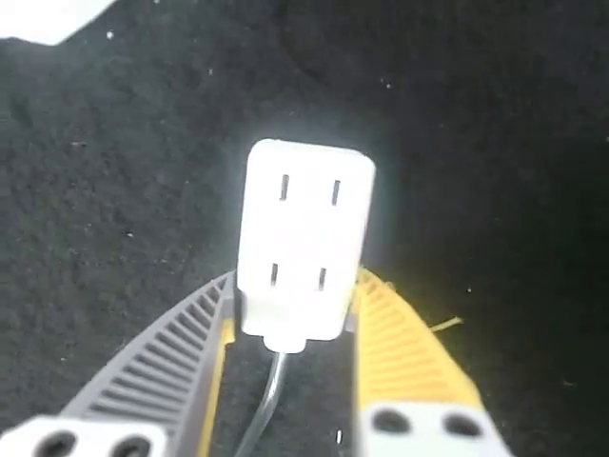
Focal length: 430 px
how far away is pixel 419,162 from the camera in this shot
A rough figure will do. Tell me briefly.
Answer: Along the camera's viewing axis, pixel 419,162 is 12 centimeters out.
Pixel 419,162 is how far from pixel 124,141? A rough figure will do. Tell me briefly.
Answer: From pixel 124,141 to pixel 419,162 it is 9 centimeters.
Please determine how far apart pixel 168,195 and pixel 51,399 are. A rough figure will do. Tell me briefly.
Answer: The estimated distance from pixel 51,399 to pixel 168,195 is 9 centimeters.
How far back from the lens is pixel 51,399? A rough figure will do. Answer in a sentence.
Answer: The distance between the camera and pixel 51,399 comes out to 15 centimeters.
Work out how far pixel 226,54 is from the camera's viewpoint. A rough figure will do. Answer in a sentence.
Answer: Relative to the camera, pixel 226,54 sits at a depth of 12 centimeters.
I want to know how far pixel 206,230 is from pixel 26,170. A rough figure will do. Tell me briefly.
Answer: The Euclidean distance from pixel 206,230 to pixel 26,170 measures 6 centimeters.
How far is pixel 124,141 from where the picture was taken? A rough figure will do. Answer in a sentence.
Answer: From where the picture was taken, pixel 124,141 is about 13 centimeters away.
